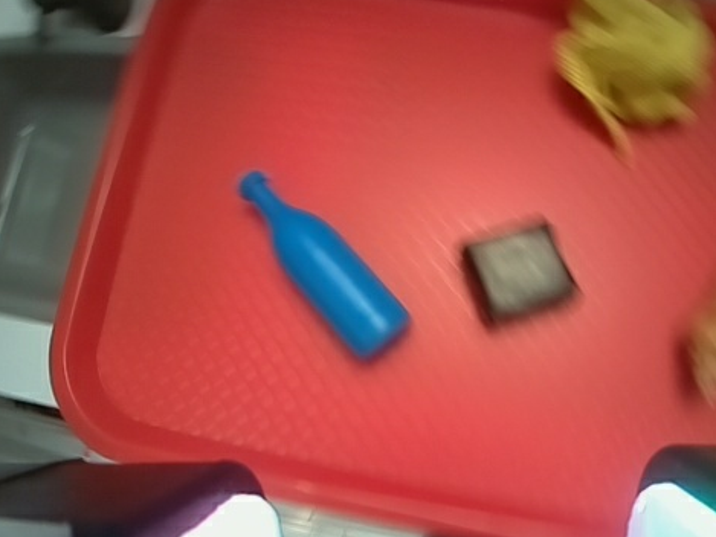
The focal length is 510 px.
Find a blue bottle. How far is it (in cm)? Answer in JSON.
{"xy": [322, 264], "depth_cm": 26.9}
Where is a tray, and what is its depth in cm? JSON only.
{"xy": [387, 81], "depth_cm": 30.6}
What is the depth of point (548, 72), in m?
0.31
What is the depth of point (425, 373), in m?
0.28
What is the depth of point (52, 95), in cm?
32.7
